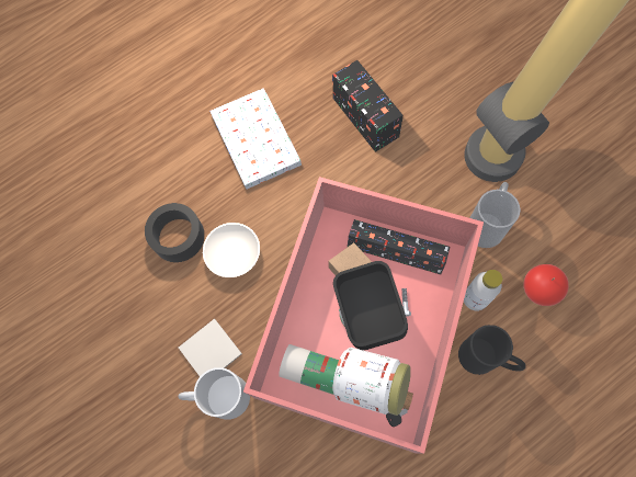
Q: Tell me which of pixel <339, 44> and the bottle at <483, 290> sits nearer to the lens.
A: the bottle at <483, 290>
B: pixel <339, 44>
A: A
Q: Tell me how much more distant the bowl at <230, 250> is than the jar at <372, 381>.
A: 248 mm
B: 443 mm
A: A
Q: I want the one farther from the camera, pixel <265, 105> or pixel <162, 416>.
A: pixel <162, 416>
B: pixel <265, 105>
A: B
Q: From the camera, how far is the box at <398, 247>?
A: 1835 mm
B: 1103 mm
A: B
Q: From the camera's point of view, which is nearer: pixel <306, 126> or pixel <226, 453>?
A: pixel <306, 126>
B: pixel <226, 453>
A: B
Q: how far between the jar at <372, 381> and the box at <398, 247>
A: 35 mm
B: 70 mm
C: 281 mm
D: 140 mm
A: C
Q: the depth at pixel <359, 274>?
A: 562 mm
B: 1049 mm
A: B
